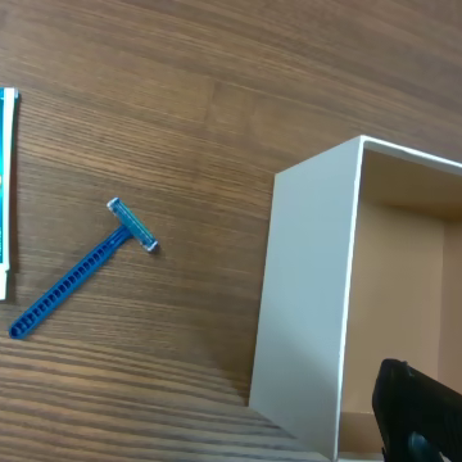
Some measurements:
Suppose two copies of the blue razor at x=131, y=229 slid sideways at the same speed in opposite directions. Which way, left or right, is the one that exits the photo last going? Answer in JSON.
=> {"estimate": "right"}
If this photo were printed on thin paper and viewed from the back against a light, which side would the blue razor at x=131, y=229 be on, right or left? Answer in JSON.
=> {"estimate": "right"}
